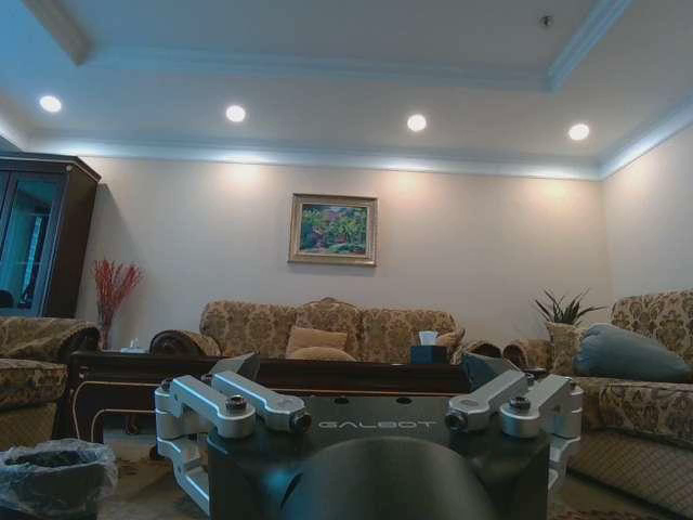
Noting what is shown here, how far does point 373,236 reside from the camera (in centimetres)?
380.5

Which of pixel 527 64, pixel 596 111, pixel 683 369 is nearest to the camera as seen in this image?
pixel 683 369

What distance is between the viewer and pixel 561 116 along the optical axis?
345.4 cm

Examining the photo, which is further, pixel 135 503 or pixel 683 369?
pixel 683 369

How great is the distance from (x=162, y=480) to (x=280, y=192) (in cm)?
266.1

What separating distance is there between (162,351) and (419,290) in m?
2.119

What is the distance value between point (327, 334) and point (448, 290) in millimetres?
1192

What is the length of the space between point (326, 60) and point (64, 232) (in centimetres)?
246.2

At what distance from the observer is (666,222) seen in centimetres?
323.2

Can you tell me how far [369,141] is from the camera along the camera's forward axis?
391.8 centimetres

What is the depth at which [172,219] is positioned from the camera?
377.5 centimetres

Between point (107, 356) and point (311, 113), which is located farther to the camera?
point (311, 113)

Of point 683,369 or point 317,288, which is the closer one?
point 683,369

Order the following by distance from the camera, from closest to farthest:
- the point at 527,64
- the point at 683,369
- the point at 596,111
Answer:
the point at 683,369, the point at 527,64, the point at 596,111

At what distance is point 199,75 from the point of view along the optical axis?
9.974 feet

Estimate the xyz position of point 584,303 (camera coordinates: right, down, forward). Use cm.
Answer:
(216.0, 37.7, 374.5)

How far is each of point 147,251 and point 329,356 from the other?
2.033 meters

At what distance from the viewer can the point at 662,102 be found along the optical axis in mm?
3228

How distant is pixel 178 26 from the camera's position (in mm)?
2760

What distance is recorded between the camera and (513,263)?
3.813 m

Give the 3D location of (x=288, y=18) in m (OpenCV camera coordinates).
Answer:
(-0.338, -1.549, 2.684)

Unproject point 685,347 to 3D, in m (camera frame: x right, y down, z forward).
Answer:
(1.663, 0.414, 2.025)

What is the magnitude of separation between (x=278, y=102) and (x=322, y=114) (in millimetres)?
375
